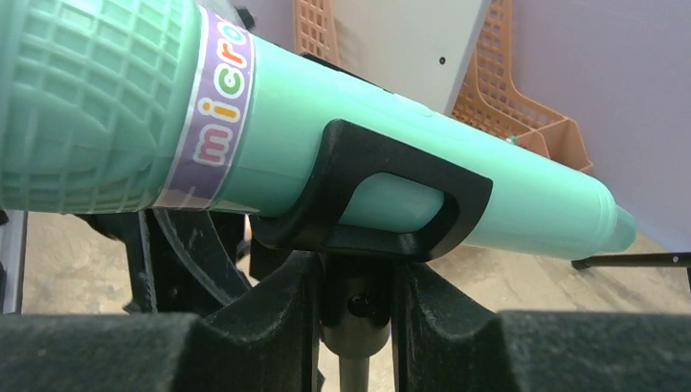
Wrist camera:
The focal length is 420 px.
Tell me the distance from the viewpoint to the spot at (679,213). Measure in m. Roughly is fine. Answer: roughly 0.52 meters
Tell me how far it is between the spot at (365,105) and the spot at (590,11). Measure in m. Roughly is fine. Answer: roughly 0.63 meters
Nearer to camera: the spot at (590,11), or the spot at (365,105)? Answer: the spot at (365,105)
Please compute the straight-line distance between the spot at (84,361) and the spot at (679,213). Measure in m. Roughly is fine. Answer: roughly 0.67 meters
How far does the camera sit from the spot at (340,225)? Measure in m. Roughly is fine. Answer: roughly 0.09 meters
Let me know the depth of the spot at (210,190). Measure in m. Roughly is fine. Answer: roughly 0.07 meters
